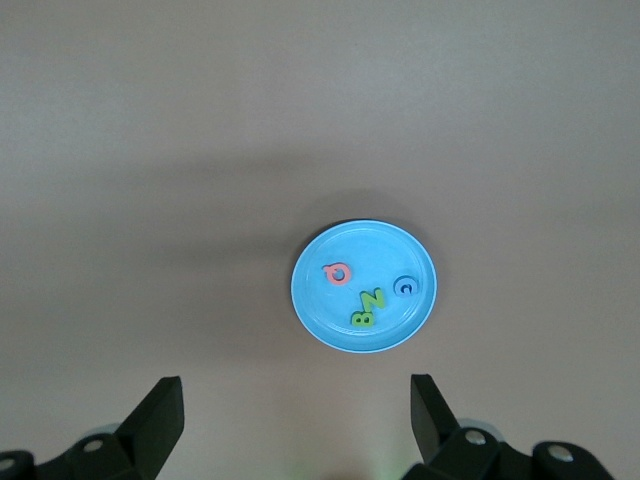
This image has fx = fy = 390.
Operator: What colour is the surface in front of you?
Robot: The surface is a plain grey.
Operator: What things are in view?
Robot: A plate, small letter-shaped pieces and two gripper fingers.
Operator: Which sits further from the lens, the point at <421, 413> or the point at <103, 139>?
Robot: The point at <103, 139>.
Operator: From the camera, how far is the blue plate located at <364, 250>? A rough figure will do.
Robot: About 534 mm.
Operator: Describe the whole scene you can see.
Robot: A round blue plate sits on a plain grey surface with a few small colourful letter-shaped pieces on it. Two dark gripper fingers reach in from the bottom corners of the view, and the rest of the surface is empty.
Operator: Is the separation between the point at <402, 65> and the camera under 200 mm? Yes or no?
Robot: No.
